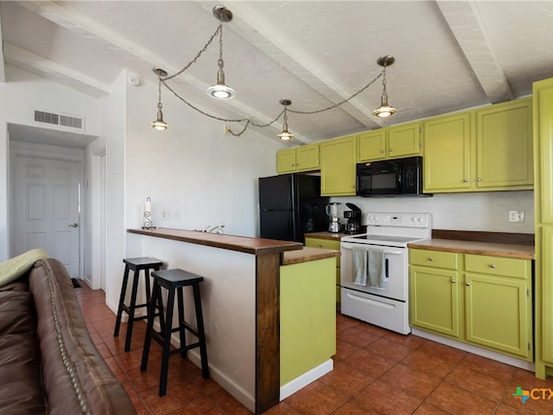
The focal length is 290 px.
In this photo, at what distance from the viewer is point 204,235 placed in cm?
234

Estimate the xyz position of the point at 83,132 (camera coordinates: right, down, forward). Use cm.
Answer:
(-252, -98, 385)

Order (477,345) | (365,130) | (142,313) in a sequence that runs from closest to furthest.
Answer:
(477,345) → (142,313) → (365,130)

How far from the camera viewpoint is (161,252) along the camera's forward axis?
2823 mm

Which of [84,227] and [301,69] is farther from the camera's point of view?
[84,227]

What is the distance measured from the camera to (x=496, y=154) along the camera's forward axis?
2.49 metres

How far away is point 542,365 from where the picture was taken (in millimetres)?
2007

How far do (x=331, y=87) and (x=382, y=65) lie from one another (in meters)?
0.54

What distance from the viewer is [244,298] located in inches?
70.5

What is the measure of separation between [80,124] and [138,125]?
1170mm

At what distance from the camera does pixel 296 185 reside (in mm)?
3783

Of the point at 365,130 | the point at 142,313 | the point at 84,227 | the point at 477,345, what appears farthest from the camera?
the point at 84,227

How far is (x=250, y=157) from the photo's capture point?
14.3 feet

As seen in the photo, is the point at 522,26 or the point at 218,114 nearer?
the point at 522,26

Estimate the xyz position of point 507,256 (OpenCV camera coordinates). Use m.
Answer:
(1.76, 0.37, 2.14)

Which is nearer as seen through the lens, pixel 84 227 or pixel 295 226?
pixel 295 226

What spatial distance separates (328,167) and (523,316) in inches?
98.8

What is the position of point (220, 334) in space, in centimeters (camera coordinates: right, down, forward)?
(-39, 89, 202)

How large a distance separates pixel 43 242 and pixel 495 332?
5.74 meters

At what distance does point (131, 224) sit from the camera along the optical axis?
3204 millimetres

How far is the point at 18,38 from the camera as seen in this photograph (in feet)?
9.61

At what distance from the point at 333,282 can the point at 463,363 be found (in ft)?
4.05

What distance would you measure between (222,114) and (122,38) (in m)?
1.44
